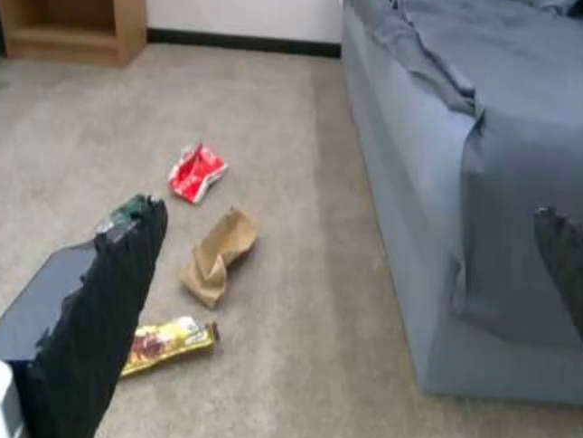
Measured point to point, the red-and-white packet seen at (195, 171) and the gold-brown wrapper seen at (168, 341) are 41.1 cm apart.
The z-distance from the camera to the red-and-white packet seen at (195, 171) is 98.8 cm.
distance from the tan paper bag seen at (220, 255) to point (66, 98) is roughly 89.5 cm
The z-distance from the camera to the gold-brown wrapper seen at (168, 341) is 63.7 cm.
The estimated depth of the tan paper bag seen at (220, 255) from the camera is 71.1 cm.
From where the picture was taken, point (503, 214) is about 43.0 cm away.
